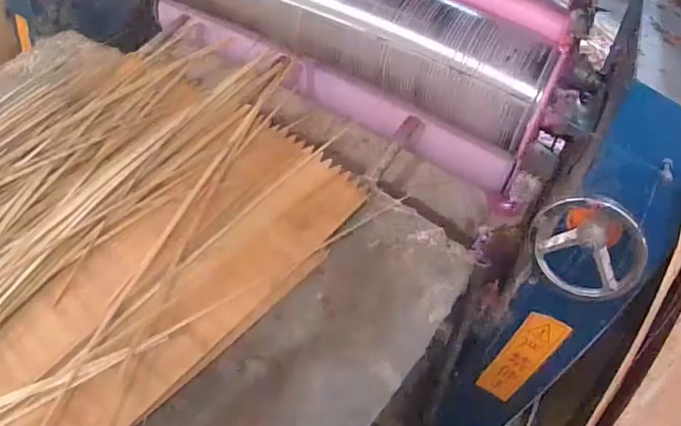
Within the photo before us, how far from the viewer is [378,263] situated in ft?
2.791

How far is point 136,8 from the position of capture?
1.485 meters

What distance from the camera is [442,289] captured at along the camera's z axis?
83.8 centimetres

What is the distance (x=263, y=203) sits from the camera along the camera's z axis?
81.6 centimetres

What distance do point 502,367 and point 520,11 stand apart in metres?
0.669

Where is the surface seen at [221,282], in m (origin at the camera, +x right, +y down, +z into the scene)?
(-0.169, 0.099, 0.725)

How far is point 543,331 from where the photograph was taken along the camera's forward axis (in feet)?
2.714

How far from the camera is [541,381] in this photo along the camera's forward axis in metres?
0.936

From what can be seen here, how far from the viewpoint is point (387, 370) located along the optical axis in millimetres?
733

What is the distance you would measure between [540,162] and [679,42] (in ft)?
1.846

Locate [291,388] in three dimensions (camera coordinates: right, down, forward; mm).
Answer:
(-65, 243, 690)

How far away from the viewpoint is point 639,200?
1.882 ft

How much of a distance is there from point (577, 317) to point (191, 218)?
0.645 meters

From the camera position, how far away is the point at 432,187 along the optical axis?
1.471 m

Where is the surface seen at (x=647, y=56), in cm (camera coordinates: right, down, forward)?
(43.1, -21.0, 60.9)
